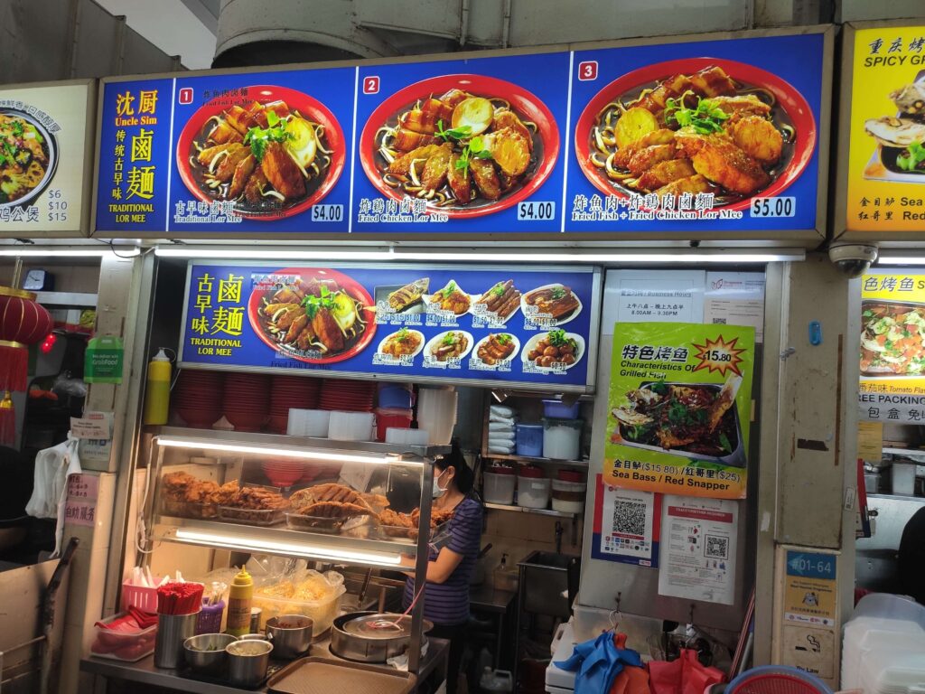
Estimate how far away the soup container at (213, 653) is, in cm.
331.1
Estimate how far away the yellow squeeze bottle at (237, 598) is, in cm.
359.4
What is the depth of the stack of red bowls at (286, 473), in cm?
386.1
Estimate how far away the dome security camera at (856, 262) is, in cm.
280.5
